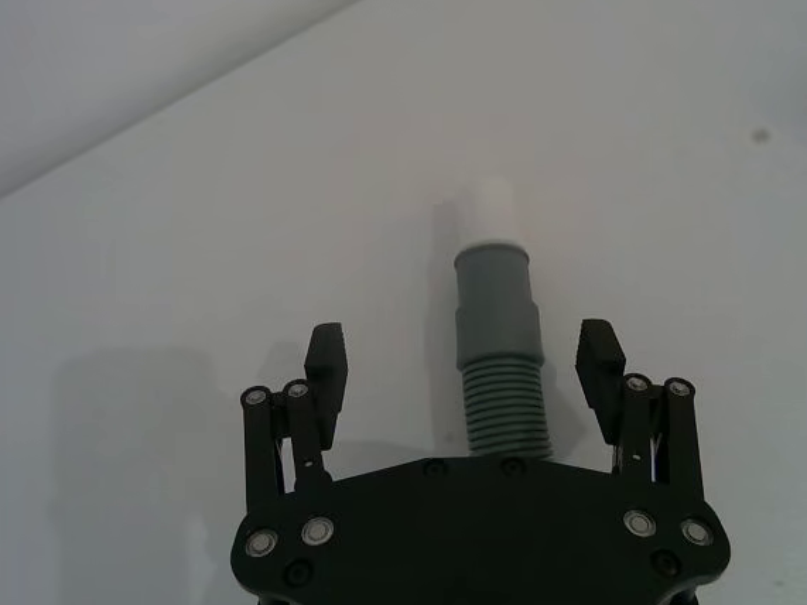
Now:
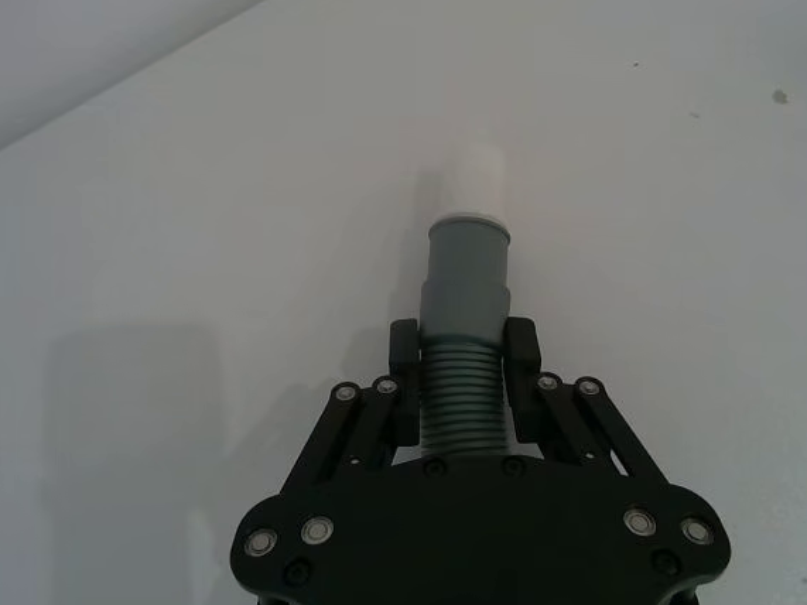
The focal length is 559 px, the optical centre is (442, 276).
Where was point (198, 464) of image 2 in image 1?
[222, 468]
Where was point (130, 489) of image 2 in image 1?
[160, 489]
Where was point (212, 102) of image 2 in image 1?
[244, 142]
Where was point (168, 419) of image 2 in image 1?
[196, 426]
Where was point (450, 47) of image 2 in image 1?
[458, 97]
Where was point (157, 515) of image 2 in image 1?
[184, 513]
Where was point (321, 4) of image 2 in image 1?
[344, 57]
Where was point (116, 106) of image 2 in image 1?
[157, 144]
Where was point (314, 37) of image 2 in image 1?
[337, 86]
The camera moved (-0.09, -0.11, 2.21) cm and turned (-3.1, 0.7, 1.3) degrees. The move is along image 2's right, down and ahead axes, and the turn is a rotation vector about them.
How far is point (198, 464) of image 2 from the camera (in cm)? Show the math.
Match in image 1: (222, 468)
Lens distortion: small
With the camera's turn undone = (222, 468) rotated by (3.1, -0.7, -1.3) degrees = (222, 441)
Shift in x = 222 - 198 = 24 px
Pixels from centre = 222 - 442 = -220 px
Depth = (focal length * move right - pixels from centre * move ahead) / shift = (559 * (-0.09) - (-220) * 2.21) / 24 = (-50.31 - (-486.2)) / 24 = 435.89 / 24 = 18.2 cm
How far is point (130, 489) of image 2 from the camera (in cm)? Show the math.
Match in image 1: (160, 489)
Lens distortion: small
With the camera's turn undone = (160, 489) rotated by (3.1, -0.7, -1.3) degrees = (161, 462)
Shift in x = 161 - 130 = 31 px
Pixels from centre = 161 - 442 = -281 px
Depth = (focal length * move right - pixels from centre * move ahead) / shift = (559 * (-0.09) - (-281) * 2.21) / 31 = (-50.31 - (-621.01)) / 31 = 570.7 / 31 = 18.4 cm
